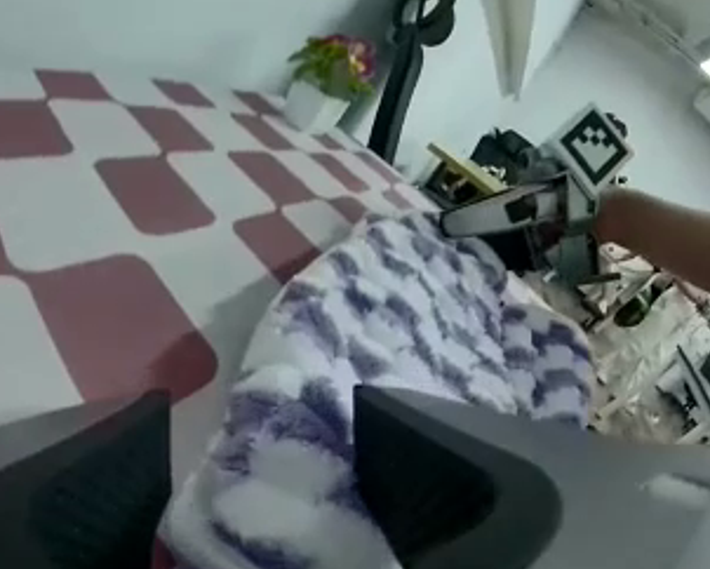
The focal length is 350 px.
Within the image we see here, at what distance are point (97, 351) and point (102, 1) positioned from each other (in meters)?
0.364

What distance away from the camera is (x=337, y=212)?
1.157ft

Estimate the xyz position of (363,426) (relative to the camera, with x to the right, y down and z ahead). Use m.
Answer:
(0.003, 0.039, 0.098)

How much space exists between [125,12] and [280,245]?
0.324 meters

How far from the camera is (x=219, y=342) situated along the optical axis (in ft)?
0.556

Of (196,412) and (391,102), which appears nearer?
(196,412)

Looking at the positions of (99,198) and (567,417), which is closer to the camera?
(99,198)

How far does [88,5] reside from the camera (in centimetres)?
21.8

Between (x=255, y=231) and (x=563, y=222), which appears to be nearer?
(x=255, y=231)

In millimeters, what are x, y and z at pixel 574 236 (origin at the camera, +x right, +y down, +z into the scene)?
(214, -39, 332)

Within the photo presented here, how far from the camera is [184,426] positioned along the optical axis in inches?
5.17

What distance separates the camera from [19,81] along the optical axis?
17.8 cm

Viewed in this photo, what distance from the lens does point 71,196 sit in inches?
6.22

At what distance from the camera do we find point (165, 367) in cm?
14.2

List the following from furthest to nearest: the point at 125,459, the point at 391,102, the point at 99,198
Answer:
the point at 391,102, the point at 99,198, the point at 125,459

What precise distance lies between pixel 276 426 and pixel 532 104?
5073 millimetres

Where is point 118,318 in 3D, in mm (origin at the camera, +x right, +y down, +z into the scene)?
(-105, 19, 139)

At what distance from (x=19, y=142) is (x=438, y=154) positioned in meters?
1.506

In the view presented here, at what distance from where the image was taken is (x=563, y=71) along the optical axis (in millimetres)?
3796

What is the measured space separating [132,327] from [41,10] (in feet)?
1.093

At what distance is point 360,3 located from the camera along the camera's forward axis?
59.3 cm

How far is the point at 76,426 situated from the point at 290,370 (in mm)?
67

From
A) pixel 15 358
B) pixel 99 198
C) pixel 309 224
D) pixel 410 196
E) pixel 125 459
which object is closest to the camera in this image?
pixel 125 459
